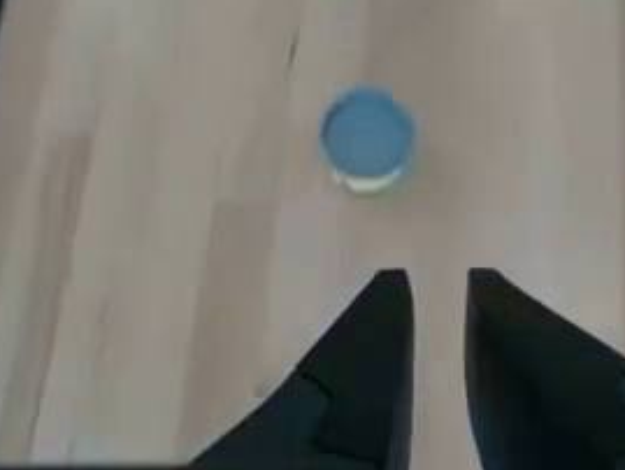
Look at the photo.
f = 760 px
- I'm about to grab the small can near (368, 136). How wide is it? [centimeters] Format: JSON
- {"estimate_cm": 6.8}
